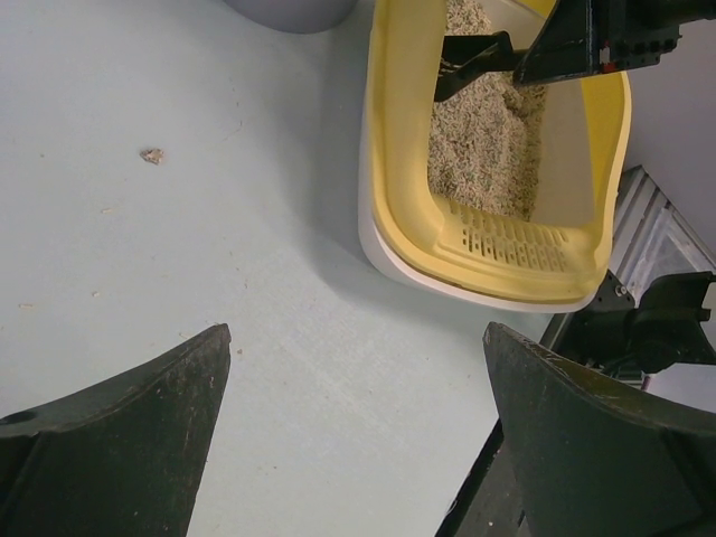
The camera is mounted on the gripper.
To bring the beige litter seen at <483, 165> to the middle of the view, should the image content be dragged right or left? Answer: left
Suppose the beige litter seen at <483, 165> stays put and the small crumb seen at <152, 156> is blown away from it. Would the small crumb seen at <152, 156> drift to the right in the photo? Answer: no
